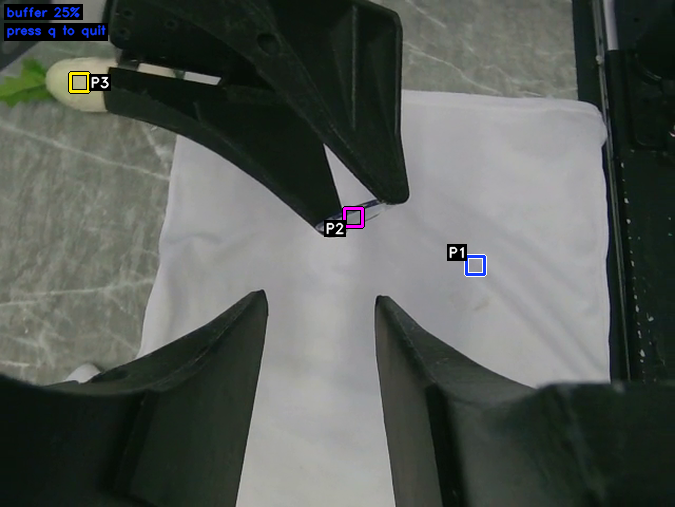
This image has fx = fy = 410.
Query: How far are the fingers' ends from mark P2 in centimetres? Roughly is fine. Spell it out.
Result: five centimetres
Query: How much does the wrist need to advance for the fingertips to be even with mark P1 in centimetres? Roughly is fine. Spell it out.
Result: fifteen centimetres
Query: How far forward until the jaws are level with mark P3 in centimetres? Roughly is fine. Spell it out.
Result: thirty-one centimetres
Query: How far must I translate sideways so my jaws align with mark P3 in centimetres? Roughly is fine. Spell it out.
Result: left twenty-six centimetres
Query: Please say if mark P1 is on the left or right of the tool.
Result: right
